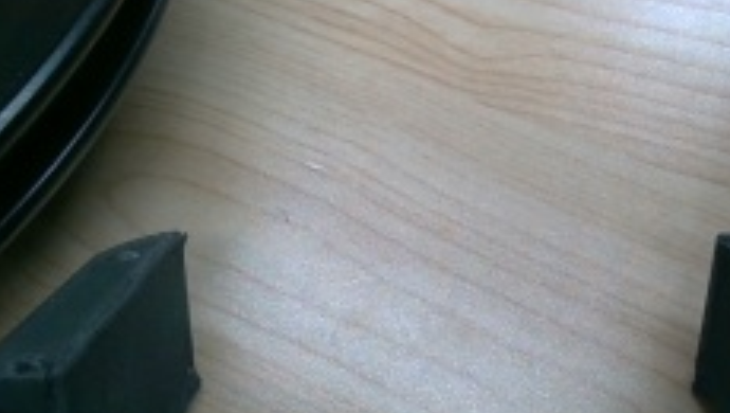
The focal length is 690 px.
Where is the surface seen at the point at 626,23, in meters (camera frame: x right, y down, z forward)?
(0.053, -0.037, 0.138)

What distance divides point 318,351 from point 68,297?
0.041m

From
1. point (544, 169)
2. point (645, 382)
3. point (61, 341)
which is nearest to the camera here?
point (61, 341)

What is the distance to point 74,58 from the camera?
85 mm

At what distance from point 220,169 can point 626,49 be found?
3.19 inches

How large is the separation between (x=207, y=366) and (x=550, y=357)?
5.2 centimetres

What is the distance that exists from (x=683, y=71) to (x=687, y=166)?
0.022 meters

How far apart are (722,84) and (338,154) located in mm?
74

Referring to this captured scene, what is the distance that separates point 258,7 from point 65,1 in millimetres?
53

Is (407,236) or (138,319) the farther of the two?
(407,236)

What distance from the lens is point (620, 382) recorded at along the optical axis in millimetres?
100

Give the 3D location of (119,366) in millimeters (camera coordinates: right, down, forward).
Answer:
(-25, 17, 72)

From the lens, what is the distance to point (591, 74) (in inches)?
5.16

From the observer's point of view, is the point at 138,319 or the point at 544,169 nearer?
the point at 138,319

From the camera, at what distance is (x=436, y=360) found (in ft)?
0.337

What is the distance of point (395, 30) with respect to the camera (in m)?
0.138

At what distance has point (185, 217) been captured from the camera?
0.117 metres

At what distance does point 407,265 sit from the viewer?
4.38 inches

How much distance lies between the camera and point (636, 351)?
10.2cm

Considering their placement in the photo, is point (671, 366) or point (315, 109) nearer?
point (671, 366)

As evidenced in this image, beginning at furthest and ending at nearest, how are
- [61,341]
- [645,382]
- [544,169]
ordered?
[544,169]
[645,382]
[61,341]

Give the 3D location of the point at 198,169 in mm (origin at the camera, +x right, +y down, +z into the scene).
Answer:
(-29, -6, 122)

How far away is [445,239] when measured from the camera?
0.372ft
